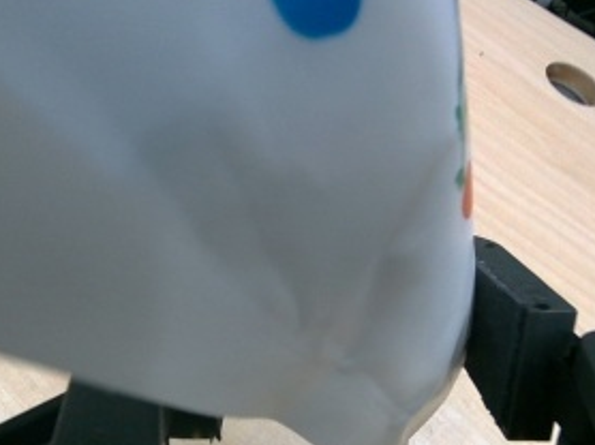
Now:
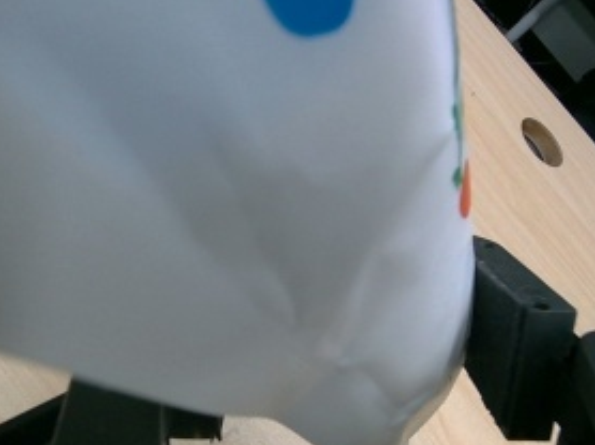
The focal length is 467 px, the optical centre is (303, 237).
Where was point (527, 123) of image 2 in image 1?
[554, 68]
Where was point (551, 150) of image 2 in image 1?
[589, 90]
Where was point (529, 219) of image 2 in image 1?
[571, 166]
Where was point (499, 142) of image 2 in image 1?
[521, 94]
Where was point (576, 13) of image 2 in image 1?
out of view
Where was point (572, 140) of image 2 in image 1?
out of view
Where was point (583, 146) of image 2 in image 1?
out of view
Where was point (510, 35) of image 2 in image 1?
out of view
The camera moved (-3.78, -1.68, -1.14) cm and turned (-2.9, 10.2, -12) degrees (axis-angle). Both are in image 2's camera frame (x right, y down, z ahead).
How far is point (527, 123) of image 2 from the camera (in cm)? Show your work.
Same point in image 1: (554, 68)
Lens distortion: small
Without the rotation = (554, 68) rotated by (2.9, -10.2, 12) degrees = (488, 100)
Parallax in x = 488 - 527 = -39 px
Pixels from centre = 488 - 303 = 185 px
Depth = (focal length * move right - pixels from centre * move ahead) / parallax = (467 * (-3.78) - 185 * (-1.14)) / (-39) = (-1765.26 - (-210.9)) / (-39) = -1554.36 / (-39) = 39.9 cm
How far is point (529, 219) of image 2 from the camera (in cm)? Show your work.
Same point in image 1: (571, 166)
Lens distortion: small
Without the rotation = (571, 166) rotated by (2.9, -10.2, 12) degrees = (482, 193)
Parallax in x = 482 - 529 = -47 px
Pixels from centre = 482 - 303 = 179 px
Depth = (focal length * move right - pixels from centre * move ahead) / parallax = (467 * (-3.78) - 179 * (-1.14)) / (-47) = (-1765.26 - (-204.06)) / (-47) = -1561.2 / (-47) = 33.2 cm
